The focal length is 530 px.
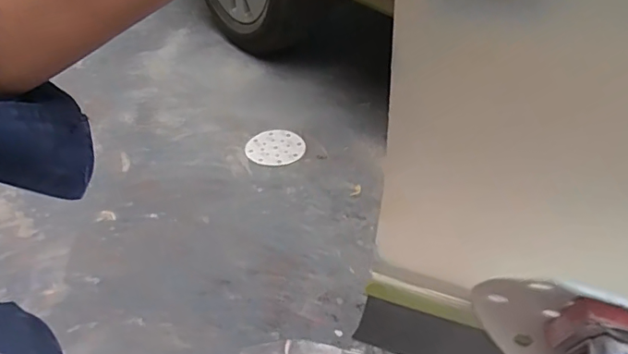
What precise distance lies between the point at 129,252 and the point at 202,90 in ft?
2.020

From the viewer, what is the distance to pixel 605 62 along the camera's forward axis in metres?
0.225

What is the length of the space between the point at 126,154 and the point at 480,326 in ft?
3.602

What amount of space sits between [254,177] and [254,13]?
0.599 m

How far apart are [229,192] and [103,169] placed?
31.2 centimetres

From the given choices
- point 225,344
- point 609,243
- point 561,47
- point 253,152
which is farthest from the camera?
point 253,152

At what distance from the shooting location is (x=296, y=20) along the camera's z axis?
5.008ft

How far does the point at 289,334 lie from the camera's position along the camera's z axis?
2.974 ft

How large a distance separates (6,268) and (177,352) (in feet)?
1.365

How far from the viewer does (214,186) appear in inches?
47.47

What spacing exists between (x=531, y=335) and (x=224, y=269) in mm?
745

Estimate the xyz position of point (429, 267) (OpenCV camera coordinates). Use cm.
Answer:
(6.8, 5.3, 32.4)

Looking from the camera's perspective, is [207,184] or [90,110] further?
[90,110]

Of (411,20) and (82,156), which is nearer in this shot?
(411,20)

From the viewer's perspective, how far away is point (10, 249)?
3.434 feet

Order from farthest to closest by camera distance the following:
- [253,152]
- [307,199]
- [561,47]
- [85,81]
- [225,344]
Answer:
[85,81], [253,152], [307,199], [225,344], [561,47]

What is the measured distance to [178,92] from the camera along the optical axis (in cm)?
147.1

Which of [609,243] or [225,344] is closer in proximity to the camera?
[609,243]

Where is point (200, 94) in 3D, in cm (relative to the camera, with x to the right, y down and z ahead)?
(-32.4, -23.4, 148.2)

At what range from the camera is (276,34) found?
1573 mm

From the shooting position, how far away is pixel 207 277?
0.996 meters

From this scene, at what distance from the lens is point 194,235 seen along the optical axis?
1.082 meters

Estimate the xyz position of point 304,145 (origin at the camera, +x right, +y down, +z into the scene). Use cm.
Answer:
(-2.6, -7.8, 130.0)
